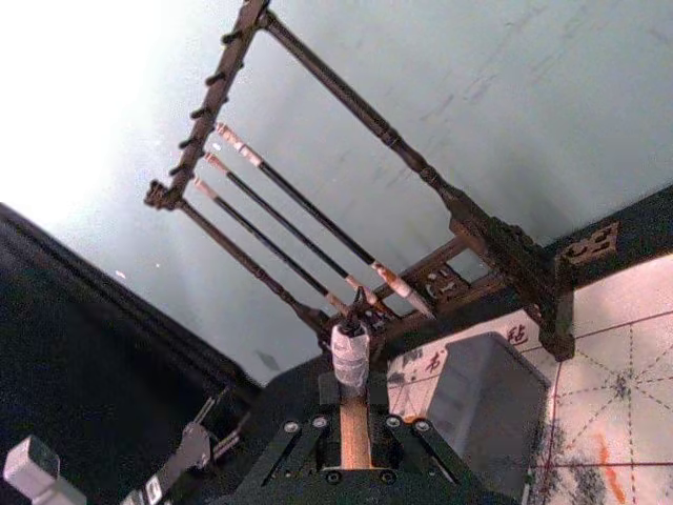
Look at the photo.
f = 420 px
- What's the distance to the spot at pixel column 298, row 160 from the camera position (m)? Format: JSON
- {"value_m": 0.513}
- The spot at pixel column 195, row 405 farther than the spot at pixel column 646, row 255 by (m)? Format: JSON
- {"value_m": 0.702}
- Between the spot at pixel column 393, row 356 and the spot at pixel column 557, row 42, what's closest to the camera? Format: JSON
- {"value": "spot at pixel column 557, row 42"}
